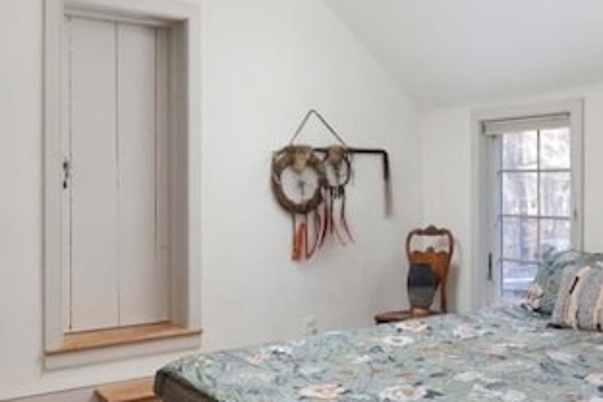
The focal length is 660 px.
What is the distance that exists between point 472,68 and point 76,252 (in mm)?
2498

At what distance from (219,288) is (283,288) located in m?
0.42

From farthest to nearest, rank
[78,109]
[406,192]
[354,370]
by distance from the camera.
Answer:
[406,192]
[78,109]
[354,370]

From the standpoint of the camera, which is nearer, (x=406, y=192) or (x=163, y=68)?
(x=163, y=68)

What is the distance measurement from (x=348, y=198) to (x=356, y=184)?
11 cm

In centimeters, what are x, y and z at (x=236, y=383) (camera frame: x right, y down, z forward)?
(-21, 60, 221)

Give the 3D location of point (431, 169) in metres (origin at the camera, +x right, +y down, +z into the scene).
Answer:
(0.93, -0.23, 4.59)

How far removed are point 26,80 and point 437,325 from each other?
90.0 inches

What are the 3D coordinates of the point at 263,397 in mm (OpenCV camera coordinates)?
(-110, 605, 2061)

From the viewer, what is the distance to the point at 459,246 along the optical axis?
4369 mm

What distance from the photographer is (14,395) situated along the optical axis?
3314mm

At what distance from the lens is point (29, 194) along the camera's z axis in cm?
335

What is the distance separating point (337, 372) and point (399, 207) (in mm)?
2403

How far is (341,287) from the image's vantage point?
14.1ft

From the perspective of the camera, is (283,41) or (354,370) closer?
(354,370)

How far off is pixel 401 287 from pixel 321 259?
0.70 meters

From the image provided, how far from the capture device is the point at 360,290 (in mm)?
4365

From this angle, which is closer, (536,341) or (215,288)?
(536,341)

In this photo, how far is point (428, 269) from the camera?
166 inches

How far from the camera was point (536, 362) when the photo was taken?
7.69ft

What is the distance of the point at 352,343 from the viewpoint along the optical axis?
8.77 feet

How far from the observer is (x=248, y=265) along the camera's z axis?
393 cm

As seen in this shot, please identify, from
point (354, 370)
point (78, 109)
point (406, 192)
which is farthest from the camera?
point (406, 192)
